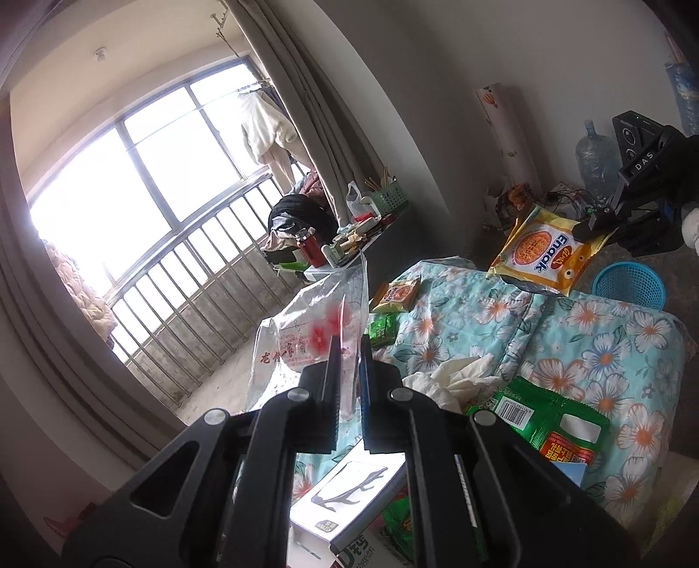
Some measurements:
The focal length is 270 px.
**In terms of distance to the camera, which is greater: the spot at <294, 269> or the spot at <212, 370>?**
The spot at <212, 370>.

**Which of the two, the spot at <126, 214> or the spot at <531, 276>, is further from the camera?**
The spot at <126, 214>.

**please estimate depth for the spot at <466, 399>
(in m)**
~0.26 metres.

**Please report the distance between the lens and the spot at <563, 232>. (in m)**
~0.18 metres.

**Let me know the depth of the spot at <194, 222>. (in m)**
~1.92 metres.

